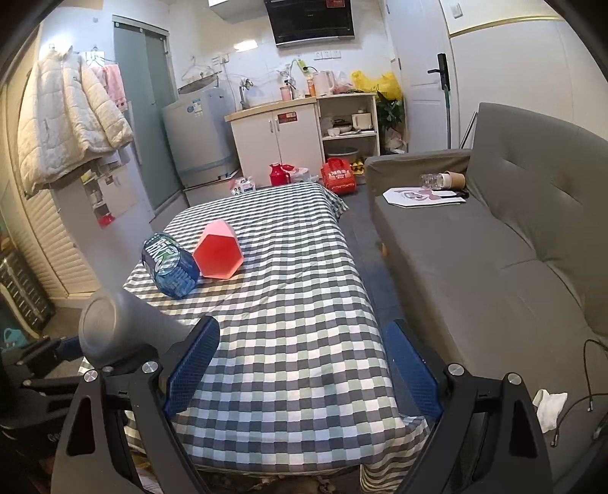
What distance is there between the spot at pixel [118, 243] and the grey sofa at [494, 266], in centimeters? Straight line: 175.4cm.
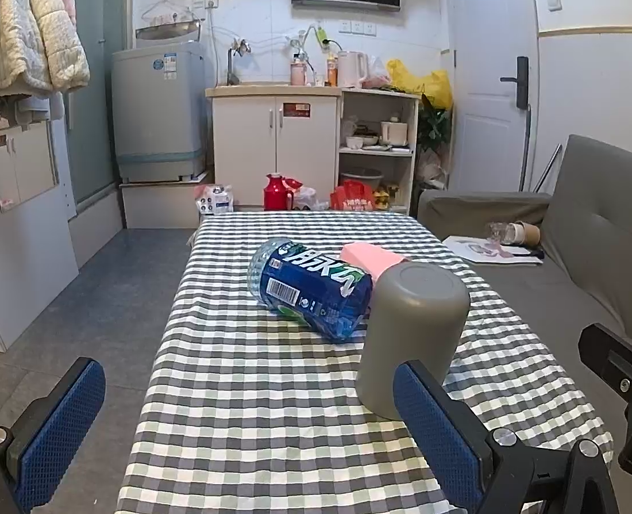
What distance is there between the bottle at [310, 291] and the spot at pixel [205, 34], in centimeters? Straight line: 227.5cm.
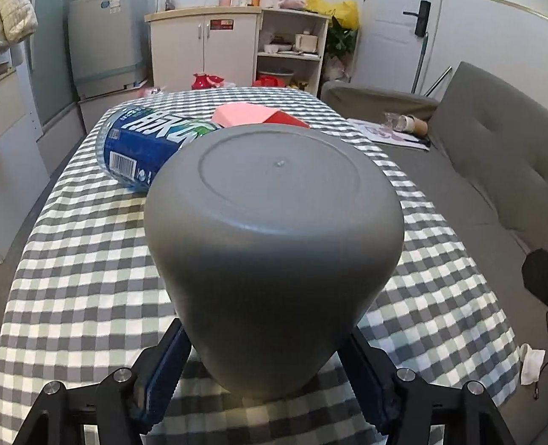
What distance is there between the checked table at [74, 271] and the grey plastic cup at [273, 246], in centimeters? Straight line: 16.9cm.
